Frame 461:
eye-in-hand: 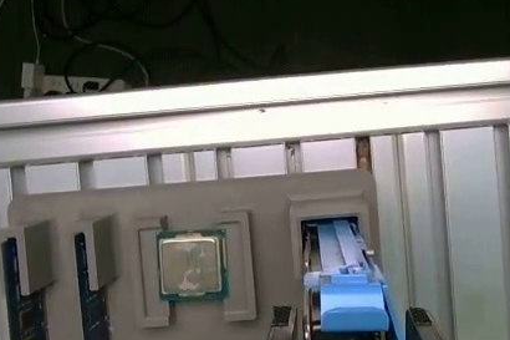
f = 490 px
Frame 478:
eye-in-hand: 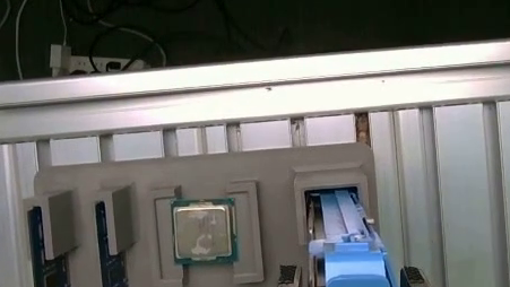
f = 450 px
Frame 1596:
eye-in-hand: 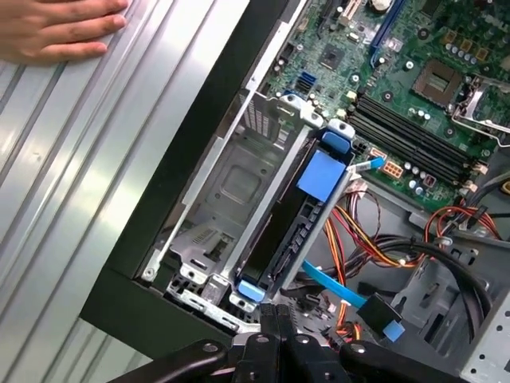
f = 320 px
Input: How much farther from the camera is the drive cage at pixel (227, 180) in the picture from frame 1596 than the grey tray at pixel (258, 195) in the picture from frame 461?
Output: 7.2 cm
